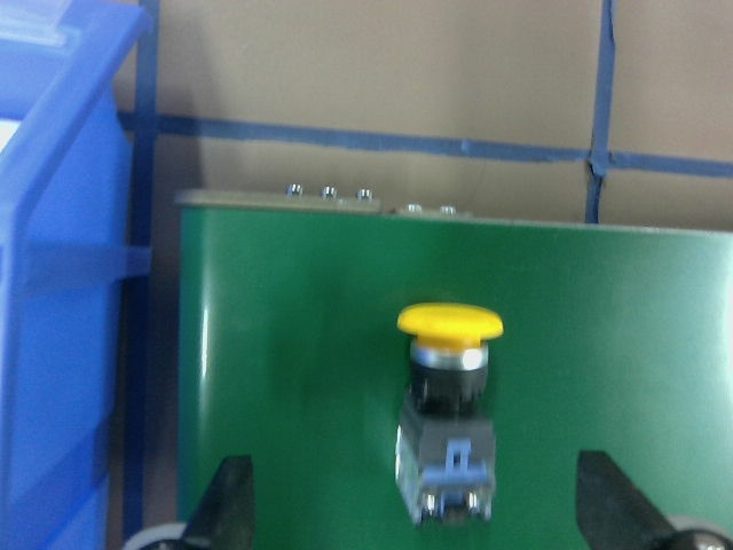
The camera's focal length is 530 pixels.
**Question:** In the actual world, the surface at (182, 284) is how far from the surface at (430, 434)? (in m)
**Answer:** 0.111 metres

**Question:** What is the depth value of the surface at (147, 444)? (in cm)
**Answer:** 27.0 centimetres

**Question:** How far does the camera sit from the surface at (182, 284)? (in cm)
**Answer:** 20.9 centimetres

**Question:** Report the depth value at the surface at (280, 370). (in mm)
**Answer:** 210 millimetres

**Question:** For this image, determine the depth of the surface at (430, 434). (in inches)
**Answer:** 7.7 inches

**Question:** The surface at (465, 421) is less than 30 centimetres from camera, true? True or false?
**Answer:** true

